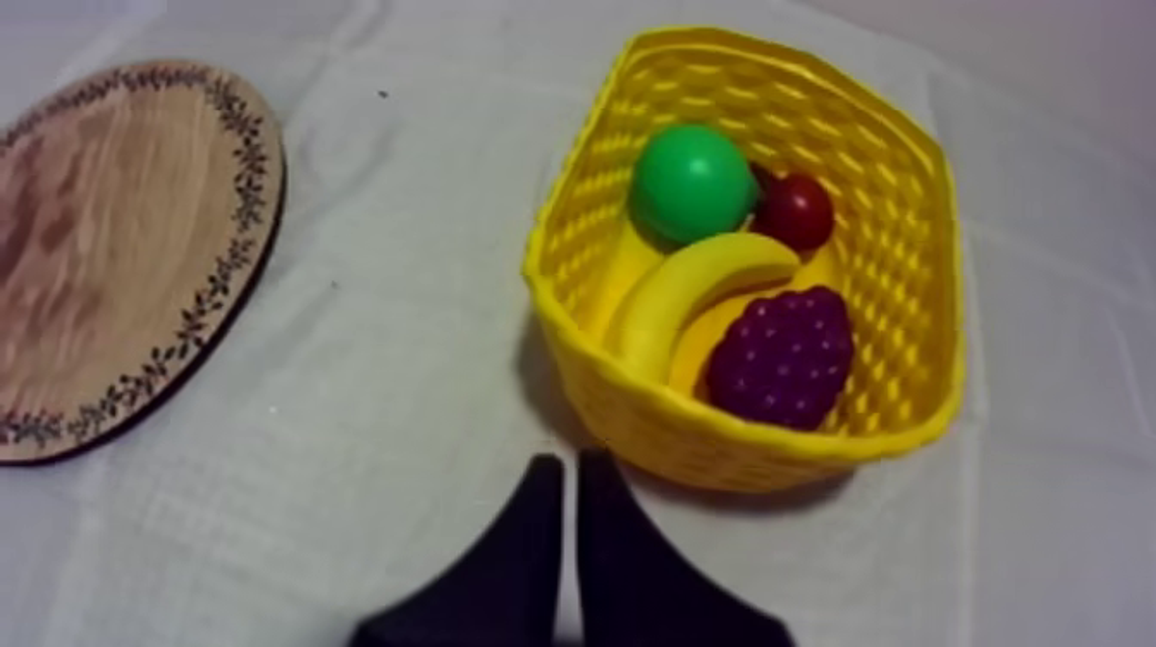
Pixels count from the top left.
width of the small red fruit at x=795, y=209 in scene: 4.3 centimetres
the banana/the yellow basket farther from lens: the banana
